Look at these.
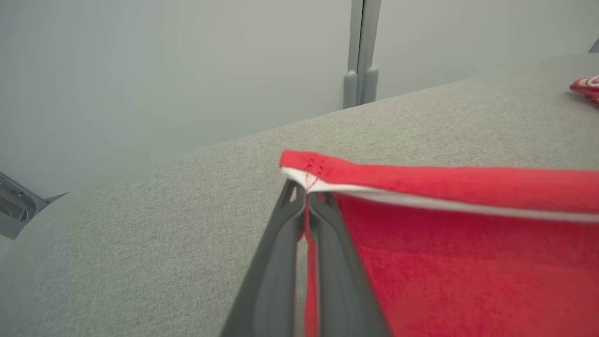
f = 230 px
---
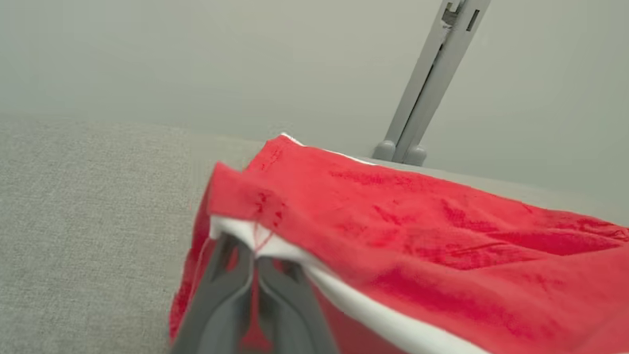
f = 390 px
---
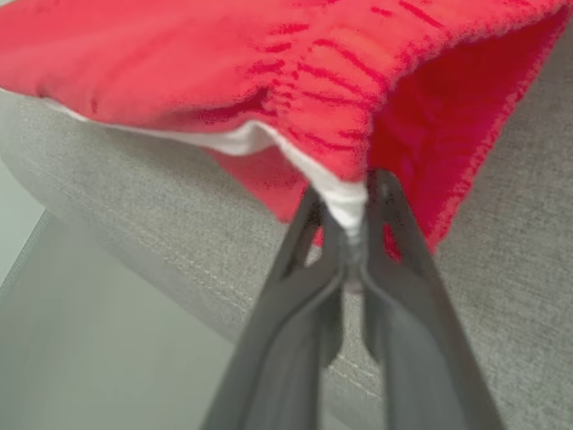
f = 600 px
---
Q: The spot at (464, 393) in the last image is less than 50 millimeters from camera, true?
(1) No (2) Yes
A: 1
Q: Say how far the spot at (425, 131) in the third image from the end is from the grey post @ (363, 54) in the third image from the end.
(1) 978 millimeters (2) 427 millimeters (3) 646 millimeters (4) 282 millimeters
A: 2
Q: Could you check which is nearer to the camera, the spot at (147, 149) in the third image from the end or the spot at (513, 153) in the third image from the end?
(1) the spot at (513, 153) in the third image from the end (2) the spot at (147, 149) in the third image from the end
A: 1
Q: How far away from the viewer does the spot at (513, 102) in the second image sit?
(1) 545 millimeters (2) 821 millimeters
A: 2
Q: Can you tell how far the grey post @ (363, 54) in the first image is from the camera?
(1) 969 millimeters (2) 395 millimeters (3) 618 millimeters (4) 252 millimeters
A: 3
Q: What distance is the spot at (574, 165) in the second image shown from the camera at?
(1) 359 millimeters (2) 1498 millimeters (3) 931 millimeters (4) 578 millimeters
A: 3
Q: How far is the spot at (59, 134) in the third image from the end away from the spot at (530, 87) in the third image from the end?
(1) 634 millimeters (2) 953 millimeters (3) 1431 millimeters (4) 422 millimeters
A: 2
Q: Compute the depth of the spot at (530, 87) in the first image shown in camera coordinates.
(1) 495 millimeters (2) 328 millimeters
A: 2
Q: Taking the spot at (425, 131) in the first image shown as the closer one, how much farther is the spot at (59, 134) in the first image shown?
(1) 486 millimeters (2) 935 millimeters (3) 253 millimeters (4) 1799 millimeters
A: 3
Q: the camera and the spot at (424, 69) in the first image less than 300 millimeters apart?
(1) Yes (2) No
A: 2
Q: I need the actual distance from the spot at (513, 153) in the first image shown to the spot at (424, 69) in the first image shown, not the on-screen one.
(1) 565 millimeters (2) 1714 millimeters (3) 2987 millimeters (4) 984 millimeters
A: 1
